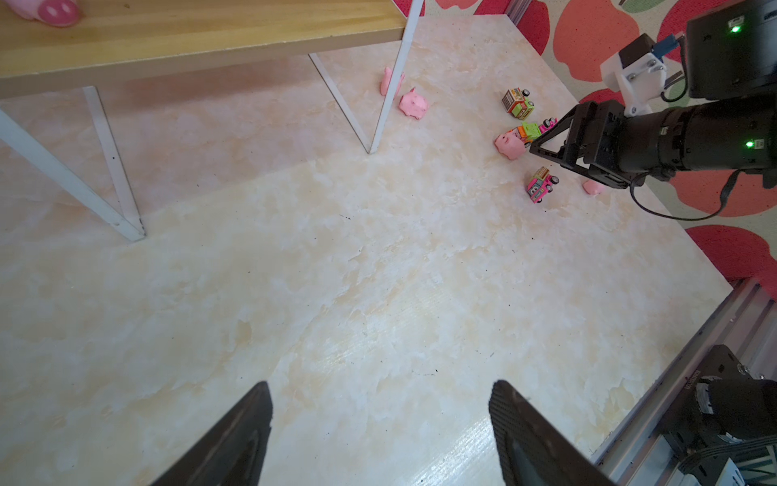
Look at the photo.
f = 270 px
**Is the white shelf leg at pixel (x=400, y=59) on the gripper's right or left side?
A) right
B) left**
A

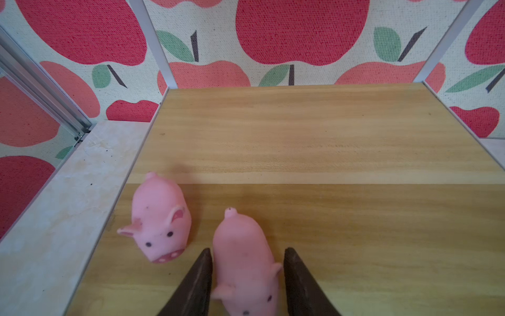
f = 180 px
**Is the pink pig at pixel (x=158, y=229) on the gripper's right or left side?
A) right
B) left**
B

